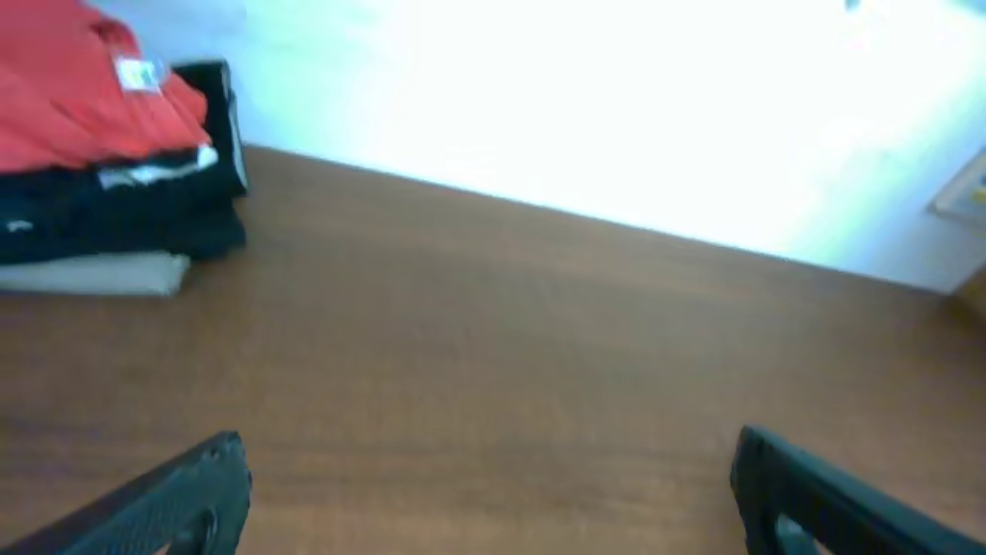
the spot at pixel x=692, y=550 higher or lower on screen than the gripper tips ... lower
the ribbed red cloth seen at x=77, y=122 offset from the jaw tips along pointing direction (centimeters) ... 27.6
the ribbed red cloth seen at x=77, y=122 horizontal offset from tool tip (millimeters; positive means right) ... -282
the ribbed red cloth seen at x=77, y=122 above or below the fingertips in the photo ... above
